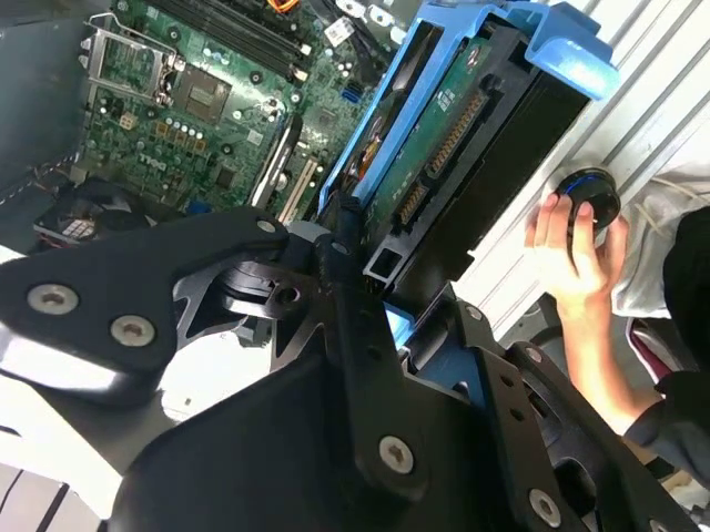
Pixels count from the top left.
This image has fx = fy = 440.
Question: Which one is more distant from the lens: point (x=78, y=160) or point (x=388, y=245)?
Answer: point (x=78, y=160)

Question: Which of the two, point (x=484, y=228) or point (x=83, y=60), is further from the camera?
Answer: point (x=83, y=60)

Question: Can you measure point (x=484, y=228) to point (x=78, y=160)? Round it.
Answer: 44cm

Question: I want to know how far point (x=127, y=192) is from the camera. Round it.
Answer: 39cm

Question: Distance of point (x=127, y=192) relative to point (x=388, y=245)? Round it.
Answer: 35cm

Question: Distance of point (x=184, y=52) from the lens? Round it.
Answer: 38cm

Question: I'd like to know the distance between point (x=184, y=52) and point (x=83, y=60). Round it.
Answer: 8cm

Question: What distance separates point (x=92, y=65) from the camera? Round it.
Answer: 36cm

